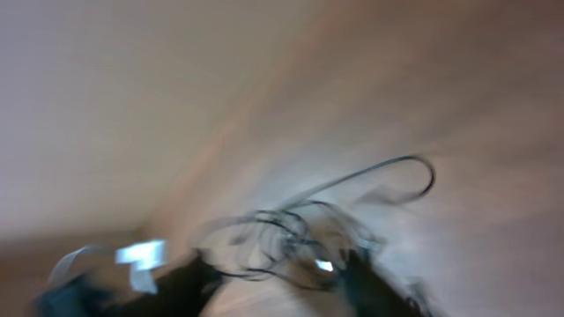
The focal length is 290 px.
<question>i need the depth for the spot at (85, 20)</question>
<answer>37.5 cm</answer>
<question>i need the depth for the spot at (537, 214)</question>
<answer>24.7 cm</answer>
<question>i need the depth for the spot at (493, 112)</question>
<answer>27.4 cm</answer>
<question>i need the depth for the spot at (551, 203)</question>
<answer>24.1 cm</answer>
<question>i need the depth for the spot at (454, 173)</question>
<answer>29.6 cm</answer>
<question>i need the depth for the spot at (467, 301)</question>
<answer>28.1 cm</answer>
